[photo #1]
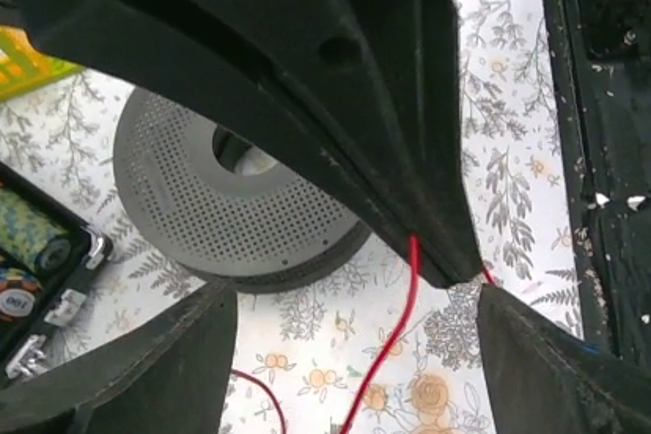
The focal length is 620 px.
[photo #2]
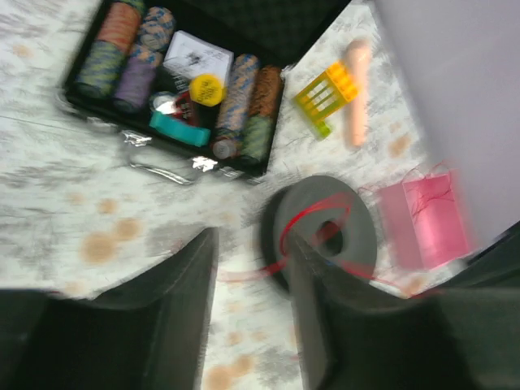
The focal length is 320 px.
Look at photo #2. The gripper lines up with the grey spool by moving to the right.
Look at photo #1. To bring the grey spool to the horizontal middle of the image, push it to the right.
